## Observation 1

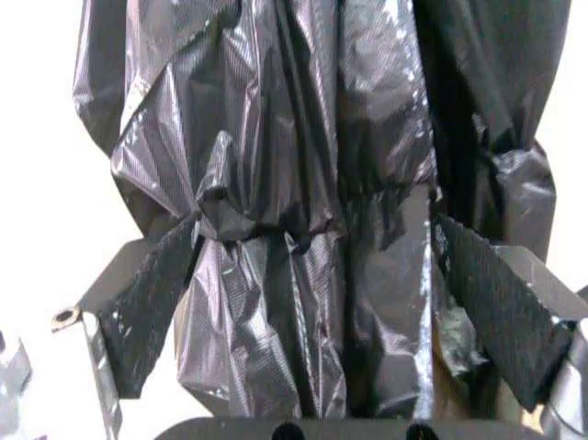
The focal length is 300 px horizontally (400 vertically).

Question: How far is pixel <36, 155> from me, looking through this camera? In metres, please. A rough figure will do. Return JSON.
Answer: {"value_m": 0.20}

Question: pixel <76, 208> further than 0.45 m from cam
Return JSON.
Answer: {"value": false}

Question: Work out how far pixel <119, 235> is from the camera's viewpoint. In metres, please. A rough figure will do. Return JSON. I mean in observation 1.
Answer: {"value_m": 0.25}

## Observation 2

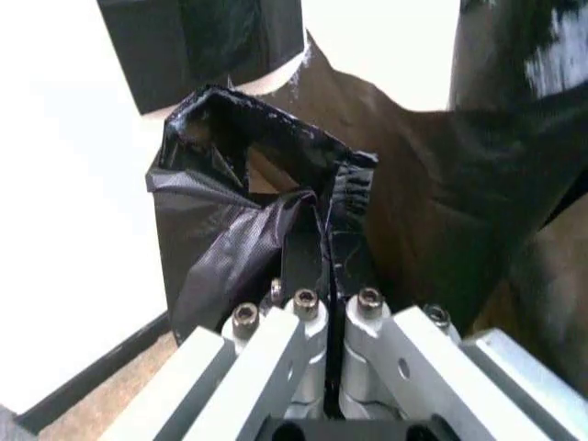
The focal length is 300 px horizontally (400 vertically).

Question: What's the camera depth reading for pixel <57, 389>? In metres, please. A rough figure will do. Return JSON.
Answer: {"value_m": 0.60}

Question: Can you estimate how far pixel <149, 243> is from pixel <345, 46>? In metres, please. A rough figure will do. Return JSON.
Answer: {"value_m": 0.50}

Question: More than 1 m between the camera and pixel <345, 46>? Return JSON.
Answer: {"value": false}

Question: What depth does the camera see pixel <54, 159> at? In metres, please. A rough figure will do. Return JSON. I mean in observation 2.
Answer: {"value_m": 0.43}

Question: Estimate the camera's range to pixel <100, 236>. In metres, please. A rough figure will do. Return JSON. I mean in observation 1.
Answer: {"value_m": 0.24}

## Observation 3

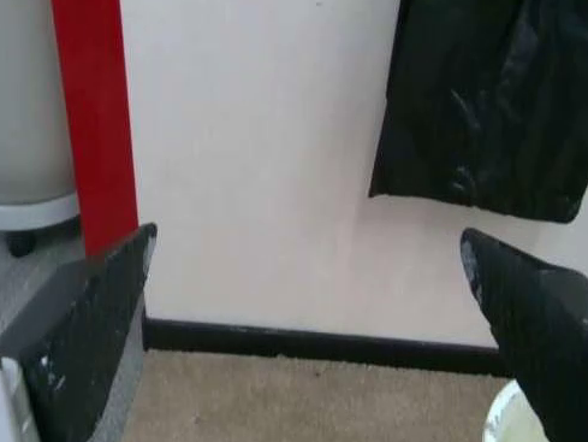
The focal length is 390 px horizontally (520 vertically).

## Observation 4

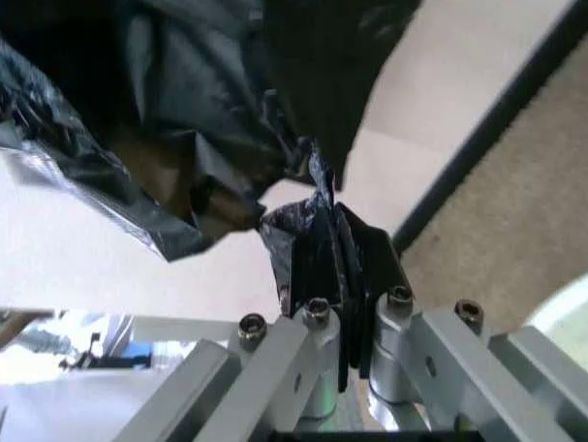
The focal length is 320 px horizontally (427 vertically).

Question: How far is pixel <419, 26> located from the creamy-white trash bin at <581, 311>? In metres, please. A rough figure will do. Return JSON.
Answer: {"value_m": 0.27}

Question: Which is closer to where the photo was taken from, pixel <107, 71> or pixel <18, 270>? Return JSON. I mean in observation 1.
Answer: {"value": "pixel <107, 71>"}

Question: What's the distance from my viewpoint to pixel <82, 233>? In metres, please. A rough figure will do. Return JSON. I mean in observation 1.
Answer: {"value_m": 0.24}

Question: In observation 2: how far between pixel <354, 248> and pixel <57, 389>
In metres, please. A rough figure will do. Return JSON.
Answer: {"value_m": 0.74}

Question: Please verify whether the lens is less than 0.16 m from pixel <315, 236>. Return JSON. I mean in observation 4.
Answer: {"value": true}

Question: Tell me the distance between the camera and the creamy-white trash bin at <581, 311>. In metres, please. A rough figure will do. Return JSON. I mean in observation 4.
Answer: {"value_m": 0.19}

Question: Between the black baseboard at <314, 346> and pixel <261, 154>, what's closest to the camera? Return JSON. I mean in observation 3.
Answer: {"value": "pixel <261, 154>"}

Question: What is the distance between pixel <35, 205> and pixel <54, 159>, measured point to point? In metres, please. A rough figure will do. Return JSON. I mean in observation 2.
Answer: {"value_m": 0.06}

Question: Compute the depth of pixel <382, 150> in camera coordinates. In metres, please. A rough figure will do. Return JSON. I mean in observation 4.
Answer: {"value_m": 0.47}

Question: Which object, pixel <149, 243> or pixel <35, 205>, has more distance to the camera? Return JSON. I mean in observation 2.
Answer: {"value": "pixel <149, 243>"}

